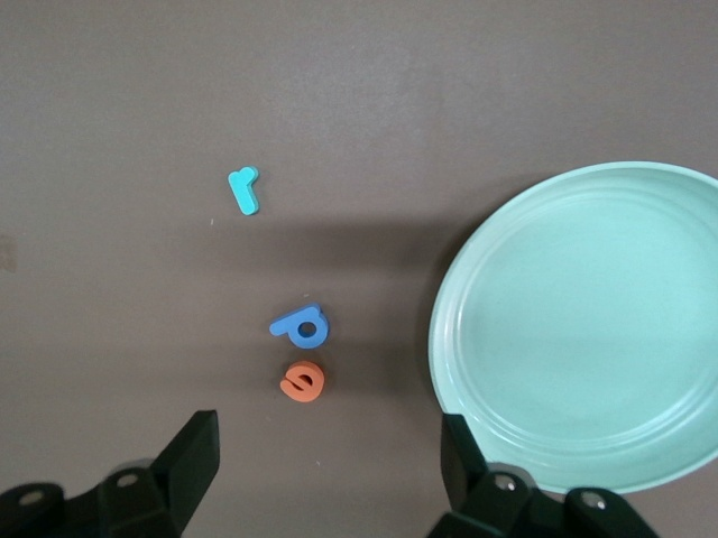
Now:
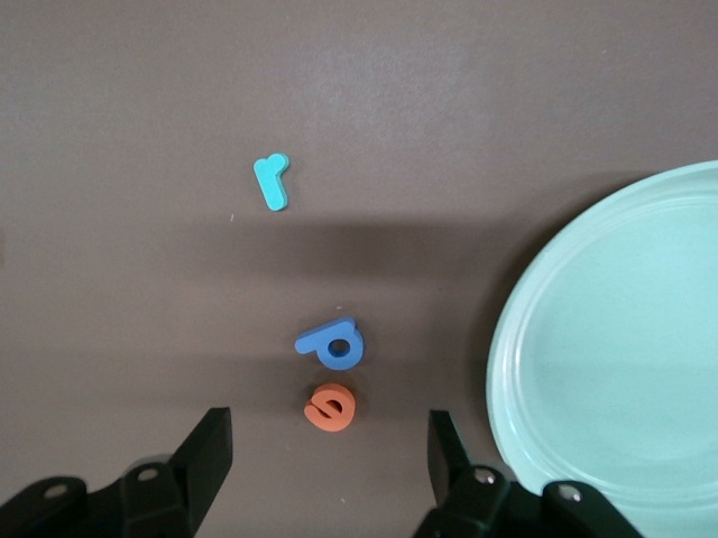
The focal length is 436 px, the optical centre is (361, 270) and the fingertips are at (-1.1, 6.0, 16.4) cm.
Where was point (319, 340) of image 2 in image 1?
[290, 323]
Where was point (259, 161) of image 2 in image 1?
[233, 174]
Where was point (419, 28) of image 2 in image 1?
[361, 59]
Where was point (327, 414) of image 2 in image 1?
[299, 387]
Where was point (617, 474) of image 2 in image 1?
[547, 429]
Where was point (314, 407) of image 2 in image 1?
[289, 381]
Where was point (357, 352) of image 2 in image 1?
[322, 333]
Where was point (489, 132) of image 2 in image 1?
[424, 144]
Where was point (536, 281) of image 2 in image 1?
[469, 267]
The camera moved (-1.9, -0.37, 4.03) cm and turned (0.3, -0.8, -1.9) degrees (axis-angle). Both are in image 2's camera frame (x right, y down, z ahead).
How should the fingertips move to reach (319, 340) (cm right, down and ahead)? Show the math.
In image 1: (290, 323)
Lens distortion: small
With the camera's turn undone = (290, 323) rotated by (-0.3, 0.8, 1.9) degrees = (294, 323)
Parallax in x = 294 - 319 = -25 px
Pixels from centre = 294 - 361 = -67 px
Depth = (focal length · move right - pixels from centre · move ahead) / parallax = (436 · (-1.9) - (-67) · 4.03) / (-25) = (-828.4 - (-270.01)) / (-25) = -558.39 / (-25) = 22.3 cm
Right of the camera = (x - centre x) · depth / focal length = (319 - 361) · 22.3 / 436 = -2.1 cm
Down from the camera = (y - centre y) · depth / focal length = (340 - 270) · 22.3 / 436 = 3.6 cm
Offset = (right, down, depth) - fingertips = (-2.1, 3.6, 22.3) - (-1.1, 6.0, 16.4) = (-1.0, -2.4, 5.9) cm
Would closing now pinch that exact spot? no
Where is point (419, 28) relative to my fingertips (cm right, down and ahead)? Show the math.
In image 1: (361, 59)
Lens distortion: small
With the camera's turn undone = (361, 59) rotated by (-0.3, 0.8, 1.9) degrees = (374, 62)
Parallax in x = 374 - 419 = -45 px
Pixels from centre = 374 - 361 = 13 px
Depth = (focal length · move right - pixels from centre · move ahead) / parallax = (436 · (-1.9) - 13 · 4.03) / (-45) = (-828.4 - 52.39) / (-45) = -880.79 / (-45) = 19.6 cm
Right of the camera = (x - centre x) · depth / focal length = (419 - 361) · 19.6 / 436 = 2.6 cm
Down from the camera = (y - centre y) · depth / focal length = (28 - 270) · 19.6 / 436 = -10.9 cm
Offset = (right, down, depth) - fingertips = (2.6, -10.9, 19.6) - (-1.1, 6.0, 16.4) = (3.7, -16.9, 3.2) cm
Would closing now pinch that exact spot? no
